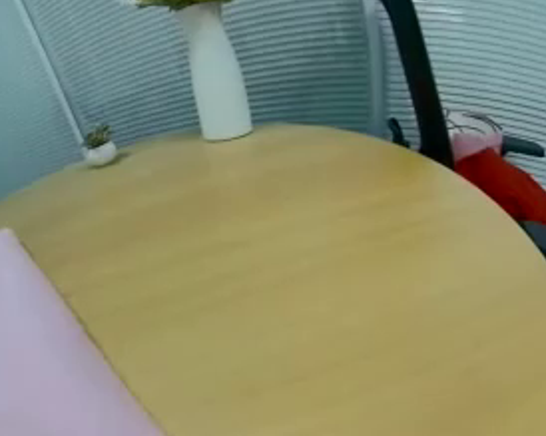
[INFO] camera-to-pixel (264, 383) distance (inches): 5.6
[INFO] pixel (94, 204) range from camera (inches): 15.3
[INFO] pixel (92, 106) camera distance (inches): 41.9
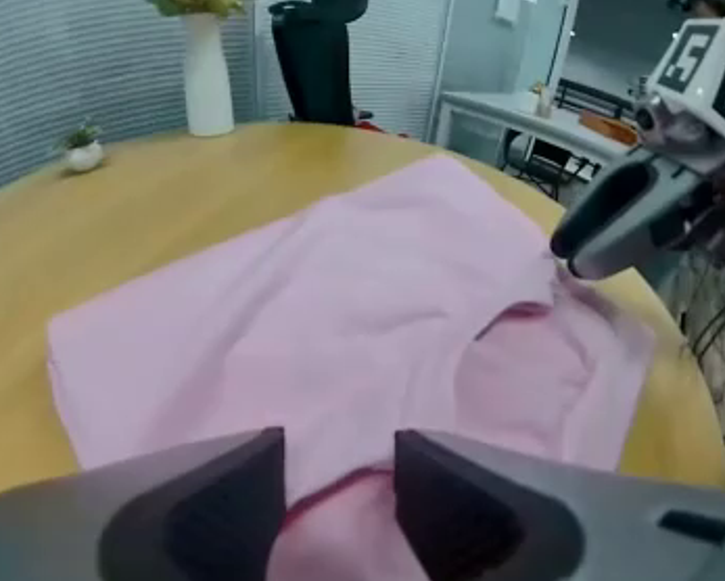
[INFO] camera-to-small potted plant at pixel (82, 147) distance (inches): 14.2
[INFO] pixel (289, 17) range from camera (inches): 25.5
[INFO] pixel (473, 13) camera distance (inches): 54.9
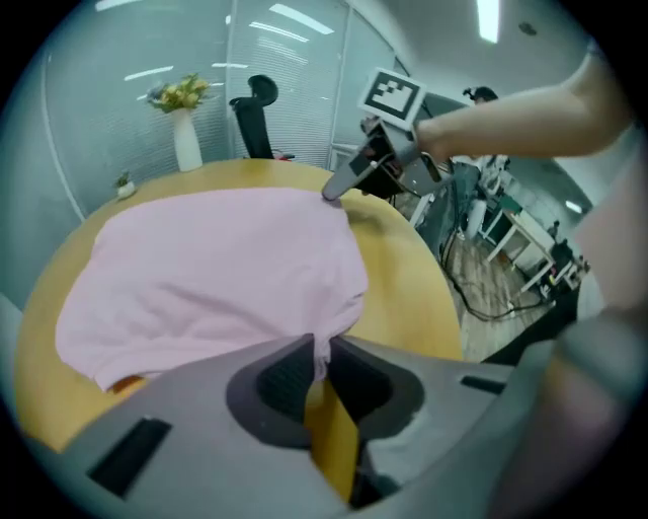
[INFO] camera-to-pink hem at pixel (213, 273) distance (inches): 4.9
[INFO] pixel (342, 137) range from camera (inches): 58.0
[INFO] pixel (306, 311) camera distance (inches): 4.9
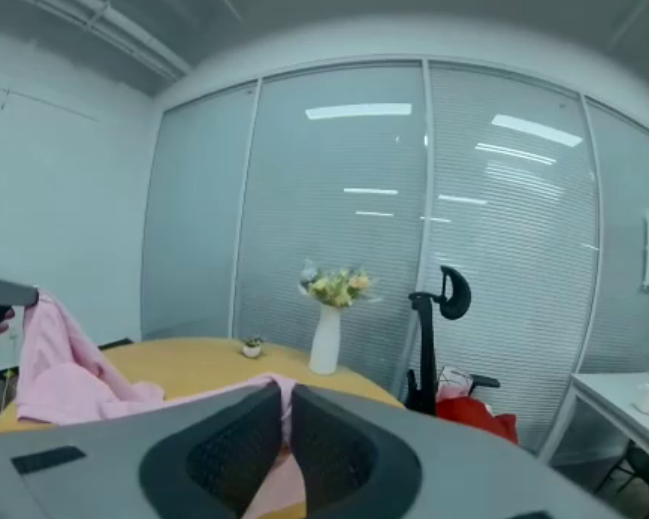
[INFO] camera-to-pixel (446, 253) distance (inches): 42.4
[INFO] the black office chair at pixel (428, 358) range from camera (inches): 24.7
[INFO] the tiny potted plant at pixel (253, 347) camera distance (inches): 28.2
